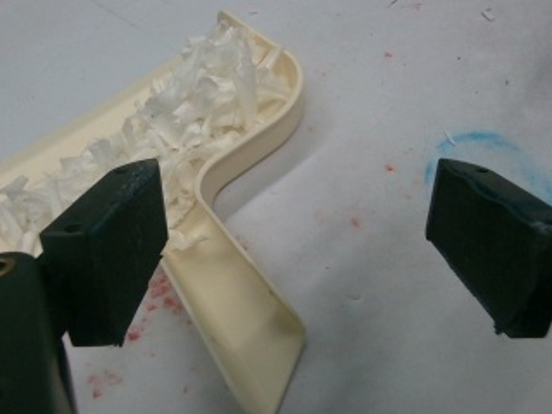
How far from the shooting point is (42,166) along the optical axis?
0.193 m

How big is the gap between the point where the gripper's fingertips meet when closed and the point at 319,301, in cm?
4.5

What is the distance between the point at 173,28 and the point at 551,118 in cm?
21.6

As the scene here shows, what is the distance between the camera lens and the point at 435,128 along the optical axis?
0.527 ft

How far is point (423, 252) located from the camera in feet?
0.436

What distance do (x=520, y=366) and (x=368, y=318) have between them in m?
0.045

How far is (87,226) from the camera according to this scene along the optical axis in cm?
7.1

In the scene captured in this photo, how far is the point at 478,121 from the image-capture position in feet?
0.519

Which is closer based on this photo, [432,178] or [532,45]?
[432,178]

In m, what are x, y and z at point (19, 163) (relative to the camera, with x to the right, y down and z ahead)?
(-0.135, -0.023, 0.197)

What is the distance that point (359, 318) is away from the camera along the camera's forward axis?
125mm

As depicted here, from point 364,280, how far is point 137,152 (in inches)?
4.17

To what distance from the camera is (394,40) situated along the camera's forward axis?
7.68 inches

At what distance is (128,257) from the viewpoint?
84mm

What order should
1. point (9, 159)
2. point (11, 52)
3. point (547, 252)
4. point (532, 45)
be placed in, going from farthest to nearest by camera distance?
point (11, 52) > point (9, 159) > point (532, 45) > point (547, 252)

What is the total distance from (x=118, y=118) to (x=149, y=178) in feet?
0.412

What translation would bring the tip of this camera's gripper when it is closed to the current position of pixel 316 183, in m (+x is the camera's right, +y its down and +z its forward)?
(0.012, -0.005, 0.050)

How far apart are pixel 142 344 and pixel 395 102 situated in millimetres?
148

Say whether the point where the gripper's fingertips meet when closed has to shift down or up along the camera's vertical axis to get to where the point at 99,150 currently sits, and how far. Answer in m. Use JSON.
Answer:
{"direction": "up", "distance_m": 0.018}

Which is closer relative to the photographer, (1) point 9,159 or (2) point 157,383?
(2) point 157,383

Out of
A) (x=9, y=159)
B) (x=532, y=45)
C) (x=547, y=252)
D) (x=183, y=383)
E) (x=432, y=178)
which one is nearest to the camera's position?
(x=547, y=252)

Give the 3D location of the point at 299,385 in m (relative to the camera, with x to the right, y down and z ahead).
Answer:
(0.007, 0.057, 0.118)

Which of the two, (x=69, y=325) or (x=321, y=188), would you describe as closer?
(x=69, y=325)

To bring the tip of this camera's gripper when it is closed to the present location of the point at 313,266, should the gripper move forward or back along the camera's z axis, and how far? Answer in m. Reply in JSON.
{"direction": "forward", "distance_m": 0.031}

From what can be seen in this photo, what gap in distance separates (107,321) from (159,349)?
0.064 metres

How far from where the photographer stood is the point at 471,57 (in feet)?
0.584

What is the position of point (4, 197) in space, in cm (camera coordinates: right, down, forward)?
(-13.6, -0.5, 18.7)
